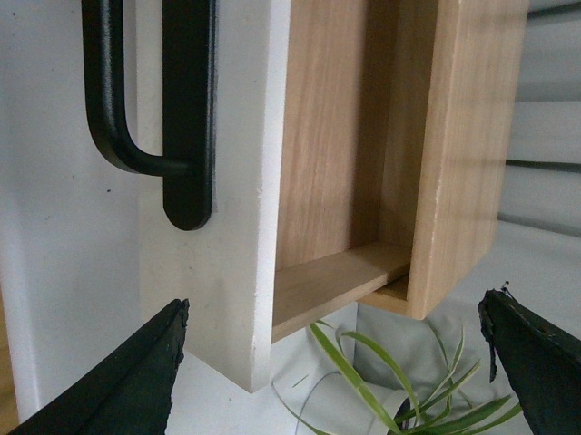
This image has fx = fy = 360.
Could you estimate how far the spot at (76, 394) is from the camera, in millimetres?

Approximately 66 mm

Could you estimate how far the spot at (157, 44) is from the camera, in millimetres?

Approximately 126 mm

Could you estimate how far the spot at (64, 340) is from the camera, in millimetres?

Approximately 253 mm

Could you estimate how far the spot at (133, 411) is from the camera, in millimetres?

Approximately 73 mm

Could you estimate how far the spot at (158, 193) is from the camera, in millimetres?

Approximately 140 mm

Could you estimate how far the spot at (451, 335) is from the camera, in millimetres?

Approximately 510 mm

